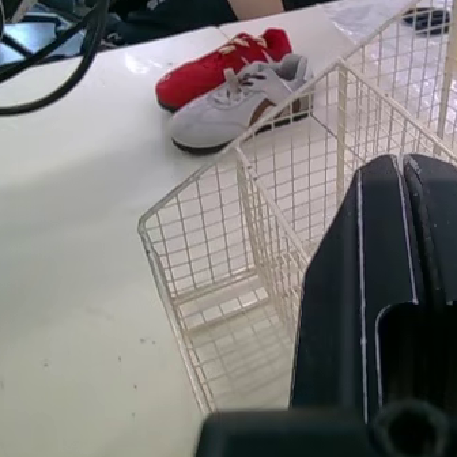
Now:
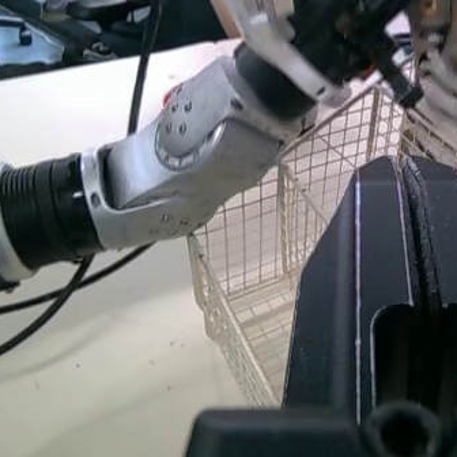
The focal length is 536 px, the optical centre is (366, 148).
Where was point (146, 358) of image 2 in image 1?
[114, 354]
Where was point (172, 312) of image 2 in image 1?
[144, 305]
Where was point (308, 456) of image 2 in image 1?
on the gripper
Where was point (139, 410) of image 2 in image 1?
[101, 408]
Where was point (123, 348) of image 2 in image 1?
[92, 344]
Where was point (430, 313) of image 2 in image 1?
on the gripper
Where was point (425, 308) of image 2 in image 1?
on the gripper
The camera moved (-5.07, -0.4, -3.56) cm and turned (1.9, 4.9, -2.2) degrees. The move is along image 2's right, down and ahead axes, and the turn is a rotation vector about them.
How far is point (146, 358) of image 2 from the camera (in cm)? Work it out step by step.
Match in image 1: (114, 354)
Lens distortion: small
With the camera's turn undone = (114, 354) rotated by (-1.9, -4.9, 2.2) degrees = (43, 374)
Shift in x = 43 - 146 = -103 px
Pixels from centre = 43 - 366 = -323 px
Depth = (focal length * move right - pixels from centre * move ahead) / shift = (536 * (-5.07) - (-323) * (-3.56)) / (-103) = (-2717.52 - 1149.88) / (-103) = -3867.4 / (-103) = 37.5 cm
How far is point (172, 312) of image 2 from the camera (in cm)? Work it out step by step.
Match in image 1: (144, 305)
Lens distortion: small
With the camera's turn undone = (144, 305) rotated by (-1.9, -4.9, 2.2) degrees = (79, 321)
Shift in x = 79 - 172 = -93 px
Pixels from centre = 79 - 366 = -287 px
Depth = (focal length * move right - pixels from centre * move ahead) / shift = (536 * (-5.07) - (-287) * (-3.56)) / (-93) = (-2717.52 - 1021.72) / (-93) = -3739.24 / (-93) = 40.2 cm
